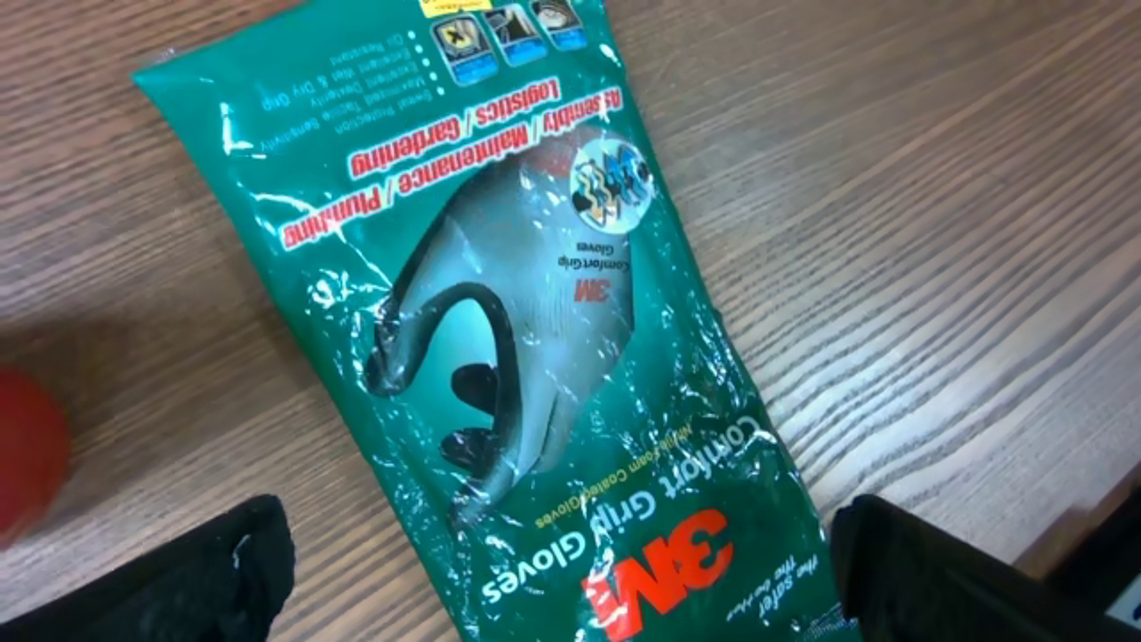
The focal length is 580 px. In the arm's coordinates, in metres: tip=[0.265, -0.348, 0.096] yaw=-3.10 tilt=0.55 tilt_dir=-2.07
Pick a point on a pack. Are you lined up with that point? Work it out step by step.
Pack: at (414, 132)
Spot straight below the gripper: (486, 435)
Offset right in the picture ≈ -0.022 m
Offset up in the picture ≈ 0.088 m
Picture right, in the arm's axes = (cos(yaw), sin(yaw)) = (cos(-3.10), sin(-3.10)) = (-0.999, -0.042)
Picture up, in the arm's axes = (-sin(yaw), cos(yaw)) = (0.042, -0.999)
Move = offset right × picture right + offset up × picture up = -0.022 × (-0.999, -0.042) + 0.088 × (0.042, -0.999) = (0.026, -0.087) m
New position = tip + move = (0.265, -0.348) + (0.026, -0.087) = (0.291, -0.435) m
Distance to move = √(0.026² + (-0.087)²) = 0.091 m
Lined up (within 0.02 m)? 0.091 ≥ 0.02, so no
